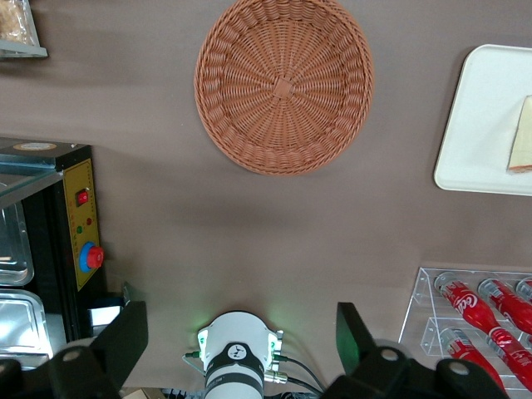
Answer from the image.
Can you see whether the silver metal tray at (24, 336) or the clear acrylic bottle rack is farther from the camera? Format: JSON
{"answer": "clear acrylic bottle rack"}
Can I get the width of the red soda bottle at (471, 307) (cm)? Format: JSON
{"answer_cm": 4.8}
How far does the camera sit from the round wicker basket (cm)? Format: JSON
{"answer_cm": 56.7}
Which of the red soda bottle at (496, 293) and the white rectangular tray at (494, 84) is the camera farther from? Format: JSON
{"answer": "red soda bottle"}
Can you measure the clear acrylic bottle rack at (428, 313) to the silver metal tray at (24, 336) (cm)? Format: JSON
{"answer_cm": 85.8}
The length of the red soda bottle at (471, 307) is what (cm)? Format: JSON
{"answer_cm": 14.9}
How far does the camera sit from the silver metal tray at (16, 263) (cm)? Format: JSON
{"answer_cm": 55.5}
